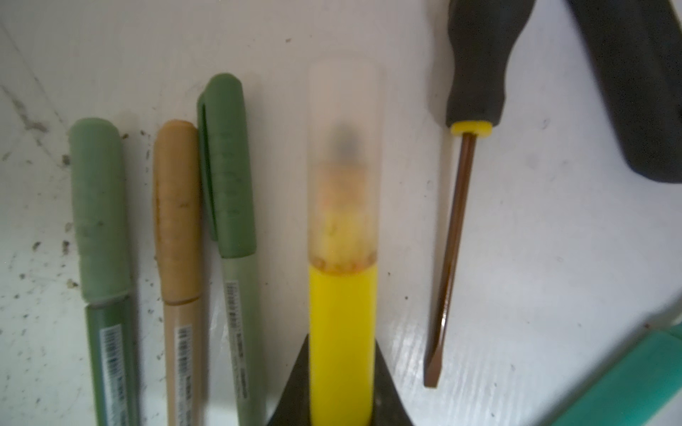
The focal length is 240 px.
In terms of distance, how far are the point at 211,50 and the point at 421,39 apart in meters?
0.079

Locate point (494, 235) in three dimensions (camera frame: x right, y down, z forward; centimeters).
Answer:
(6.3, 0.9, 9.7)

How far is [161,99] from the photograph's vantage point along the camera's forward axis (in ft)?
0.290

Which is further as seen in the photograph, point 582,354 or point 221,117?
point 582,354

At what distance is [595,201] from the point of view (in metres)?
0.098

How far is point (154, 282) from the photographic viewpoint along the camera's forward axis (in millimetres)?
92

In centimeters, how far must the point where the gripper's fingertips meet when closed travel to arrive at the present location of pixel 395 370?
2.6

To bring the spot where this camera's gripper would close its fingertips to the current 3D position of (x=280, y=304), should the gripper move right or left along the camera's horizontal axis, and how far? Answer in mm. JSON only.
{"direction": "left", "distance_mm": 23}

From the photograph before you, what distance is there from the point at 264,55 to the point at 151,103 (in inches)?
1.78

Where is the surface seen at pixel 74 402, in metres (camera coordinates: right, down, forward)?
(-0.104, 0.069, 0.093)

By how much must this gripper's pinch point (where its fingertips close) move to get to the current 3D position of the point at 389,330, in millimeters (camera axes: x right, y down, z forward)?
(21, -5, 4)

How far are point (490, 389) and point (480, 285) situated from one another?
4.3 cm

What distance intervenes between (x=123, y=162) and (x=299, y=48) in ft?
0.250

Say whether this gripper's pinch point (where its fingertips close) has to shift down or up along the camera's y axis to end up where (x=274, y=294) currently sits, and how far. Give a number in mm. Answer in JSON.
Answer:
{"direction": "up", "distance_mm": 20}

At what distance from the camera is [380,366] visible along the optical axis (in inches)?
2.75

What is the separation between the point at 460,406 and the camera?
101 millimetres

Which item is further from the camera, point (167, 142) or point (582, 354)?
point (582, 354)

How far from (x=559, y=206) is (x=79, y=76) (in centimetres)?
19.1

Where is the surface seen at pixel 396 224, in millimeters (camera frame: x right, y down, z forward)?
(22, 4, 95)

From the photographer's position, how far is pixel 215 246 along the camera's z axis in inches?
3.63

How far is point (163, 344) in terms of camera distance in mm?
94

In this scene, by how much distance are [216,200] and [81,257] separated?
4.9cm

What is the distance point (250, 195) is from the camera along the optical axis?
0.084 m

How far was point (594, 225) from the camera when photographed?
3.88 inches
